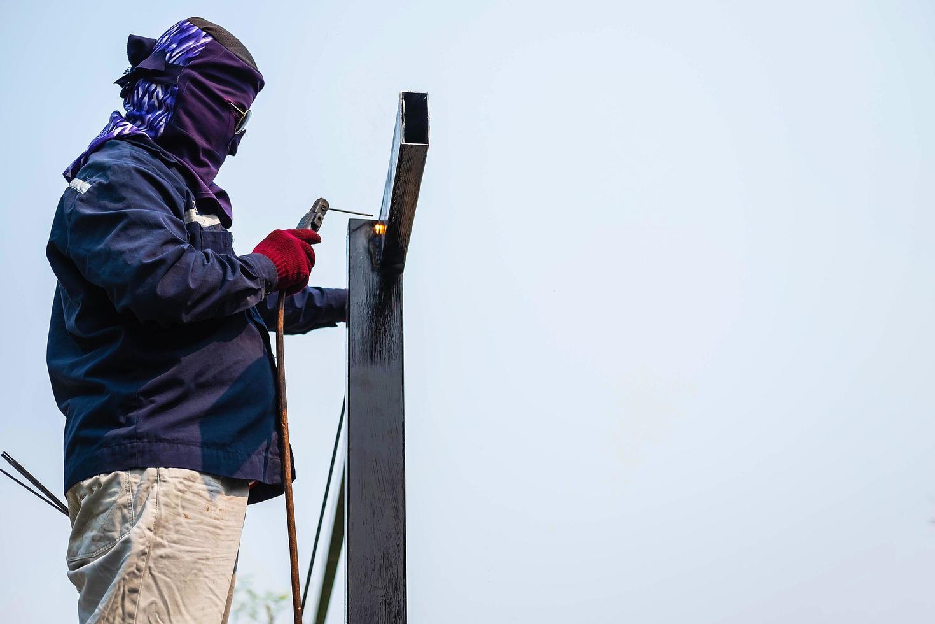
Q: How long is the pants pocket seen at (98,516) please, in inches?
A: 6.8 inches.
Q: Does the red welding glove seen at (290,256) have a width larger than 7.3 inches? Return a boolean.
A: False
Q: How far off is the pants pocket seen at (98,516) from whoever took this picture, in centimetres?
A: 181.1 centimetres.
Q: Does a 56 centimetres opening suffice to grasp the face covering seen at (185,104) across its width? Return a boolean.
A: True
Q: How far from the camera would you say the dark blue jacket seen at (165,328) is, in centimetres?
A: 190.8 centimetres.
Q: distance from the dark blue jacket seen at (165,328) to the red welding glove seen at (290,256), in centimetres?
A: 27.5 centimetres.
